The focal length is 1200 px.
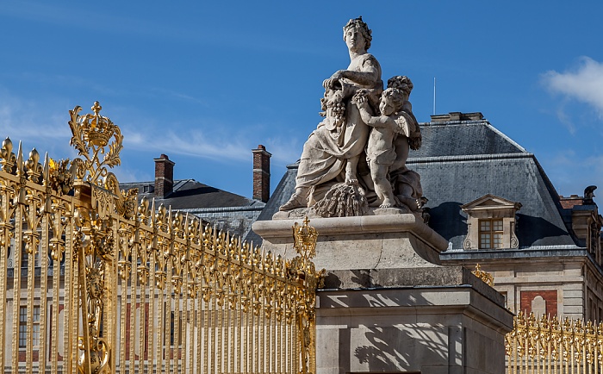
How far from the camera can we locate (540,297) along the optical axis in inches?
1570

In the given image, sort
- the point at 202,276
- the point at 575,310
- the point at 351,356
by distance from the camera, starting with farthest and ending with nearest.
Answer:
the point at 575,310
the point at 351,356
the point at 202,276

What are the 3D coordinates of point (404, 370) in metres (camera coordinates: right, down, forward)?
(0.81, 1.44, 9.45)

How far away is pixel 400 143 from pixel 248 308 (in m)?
2.40

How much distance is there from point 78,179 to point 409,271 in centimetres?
363

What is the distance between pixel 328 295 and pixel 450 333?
1.05 m

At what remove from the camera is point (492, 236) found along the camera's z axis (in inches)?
1645

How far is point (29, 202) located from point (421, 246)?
4.73 metres

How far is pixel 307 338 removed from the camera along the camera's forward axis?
31.9 ft

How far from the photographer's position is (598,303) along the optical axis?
143ft

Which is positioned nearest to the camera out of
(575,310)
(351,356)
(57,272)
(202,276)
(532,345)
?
(57,272)

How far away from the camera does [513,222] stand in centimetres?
4119

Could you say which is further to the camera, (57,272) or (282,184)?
(282,184)

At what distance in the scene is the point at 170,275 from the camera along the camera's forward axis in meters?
7.65

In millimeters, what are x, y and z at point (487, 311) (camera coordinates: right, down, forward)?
(1555, 1038, 10039)

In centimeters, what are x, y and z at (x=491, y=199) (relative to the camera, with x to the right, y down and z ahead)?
(656, 43, 4156)

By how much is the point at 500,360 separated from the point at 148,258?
4490mm

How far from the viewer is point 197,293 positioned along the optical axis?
321 inches

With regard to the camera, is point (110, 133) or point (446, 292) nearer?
point (110, 133)

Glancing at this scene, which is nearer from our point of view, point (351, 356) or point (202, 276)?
point (202, 276)

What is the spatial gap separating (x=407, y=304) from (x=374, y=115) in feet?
5.61

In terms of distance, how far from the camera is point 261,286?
9000mm

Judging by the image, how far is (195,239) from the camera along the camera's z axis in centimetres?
802
